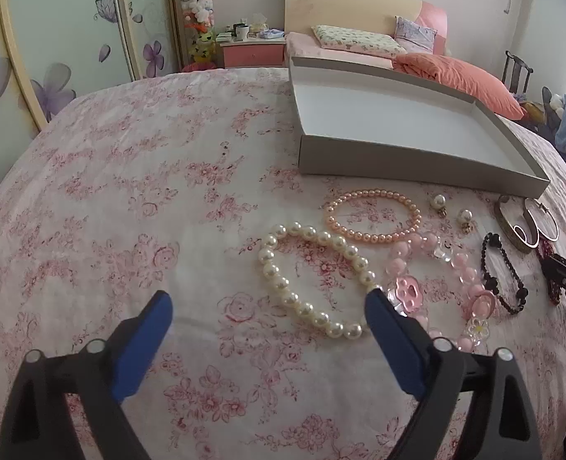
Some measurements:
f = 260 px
what depth is the point at (x=117, y=92) at
[millimeters] Leave out the unit. 300
what depth is the point at (x=161, y=56) at
[millimeters] Leave out the unit. 1333
what depth is the point at (x=183, y=26) at
[millimeters] Leave out the unit. 1377
